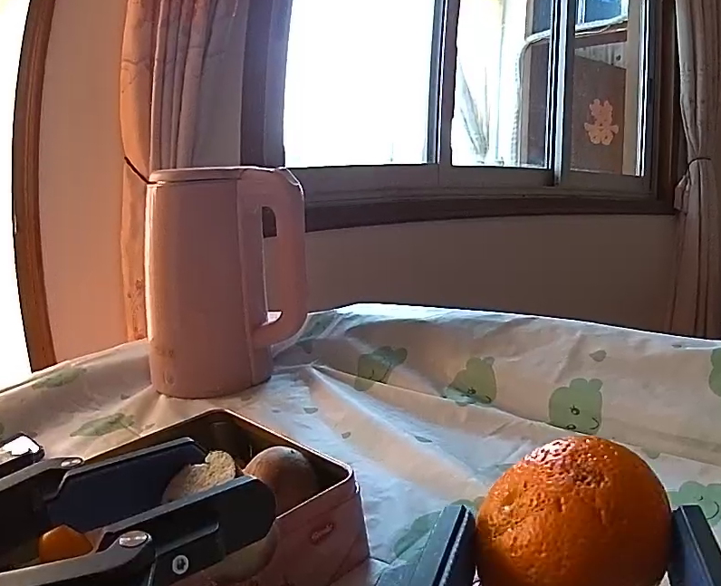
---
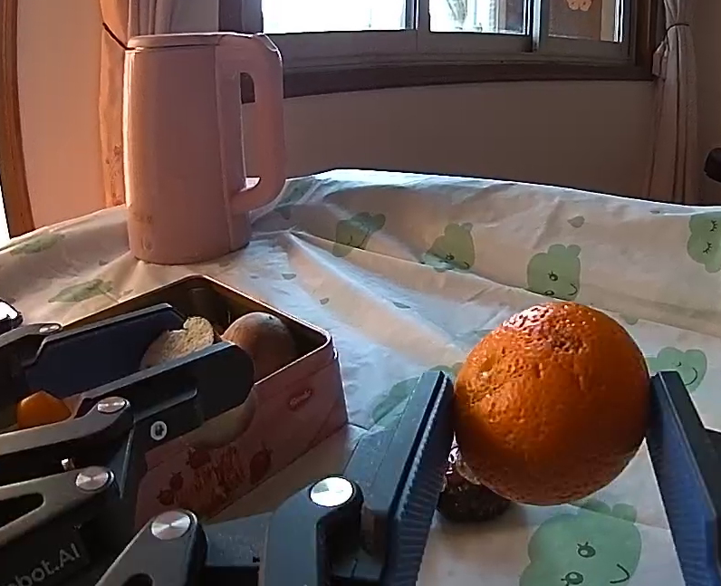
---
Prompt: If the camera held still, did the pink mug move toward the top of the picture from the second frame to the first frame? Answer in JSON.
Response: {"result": "no"}

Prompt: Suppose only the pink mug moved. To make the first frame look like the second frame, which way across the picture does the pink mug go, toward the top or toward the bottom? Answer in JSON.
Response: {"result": "toward the top"}

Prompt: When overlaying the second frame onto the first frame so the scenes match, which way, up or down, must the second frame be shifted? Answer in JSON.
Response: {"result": "down"}

